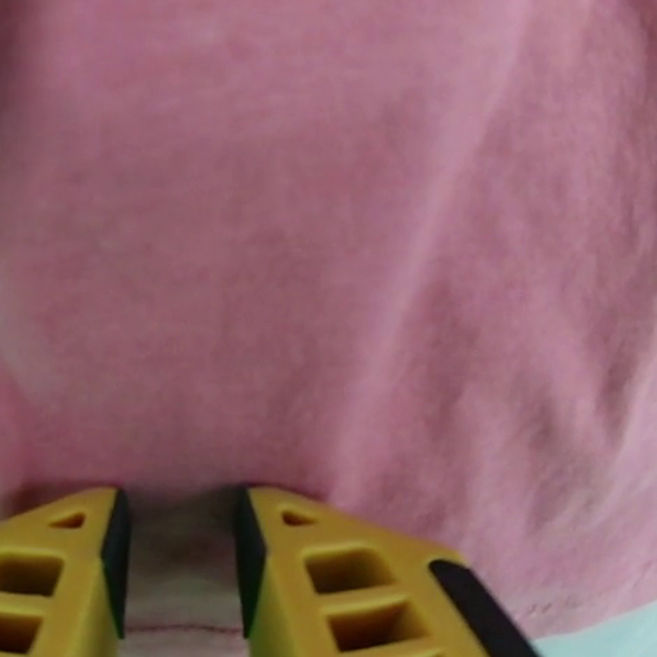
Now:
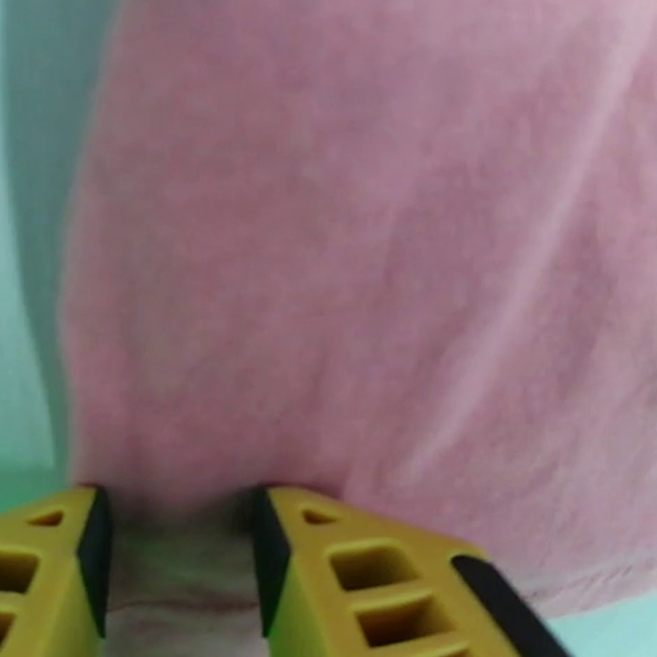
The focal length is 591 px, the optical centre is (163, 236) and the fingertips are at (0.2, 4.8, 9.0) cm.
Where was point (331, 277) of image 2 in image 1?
[167, 329]
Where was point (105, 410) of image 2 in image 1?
[3, 429]
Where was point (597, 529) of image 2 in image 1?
[505, 570]
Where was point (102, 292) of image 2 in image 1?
out of view
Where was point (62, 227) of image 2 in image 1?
out of view
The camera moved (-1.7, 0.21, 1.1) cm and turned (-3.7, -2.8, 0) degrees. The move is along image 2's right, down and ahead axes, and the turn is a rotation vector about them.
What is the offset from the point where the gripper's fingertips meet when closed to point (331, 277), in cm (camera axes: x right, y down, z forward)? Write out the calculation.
Same point in image 1: (167, 329)
Lens distortion: small
With the camera's turn undone = (167, 329) rotated by (3.7, 2.8, 0) degrees = (196, 290)
Parallax in x = 196 - 331 = -135 px
Pixels from centre = 196 - 163 = 33 px
Depth = (focal length * move right - pixels from centre * move ahead) / parallax = (591 * (-1.7) - 33 * 1.1) / (-135) = (-1004.7 - 36.3) / (-135) = -1041 / (-135) = 7.7 cm
Right of the camera = (x - centre x) * depth / focal length = (331 - 163) * 7.7 / 591 = 2.2 cm
Down from the camera = (y - centre y) * depth / focal length = (277 - 236) * 7.7 / 591 = 0.5 cm
Offset = (right, down, depth) - fingertips = (2.2, 0.5, 7.7) - (0.2, 4.8, 9.0) = (2.0, -4.3, -1.3) cm
Between the fingers? no
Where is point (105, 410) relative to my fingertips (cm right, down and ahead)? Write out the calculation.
Same point in image 1: (3, 429)
Lens distortion: too large to triangulate
Estimated depth ~ 8.4 cm
Right of the camera ~ -0.9 cm
Down from the camera ~ 2.6 cm
Offset = (right, down, depth) - fingertips = (-0.9, 2.6, 8.4) - (0.2, 4.8, 9.0) = (-1.1, -2.2, -0.6) cm
Between the fingers? no
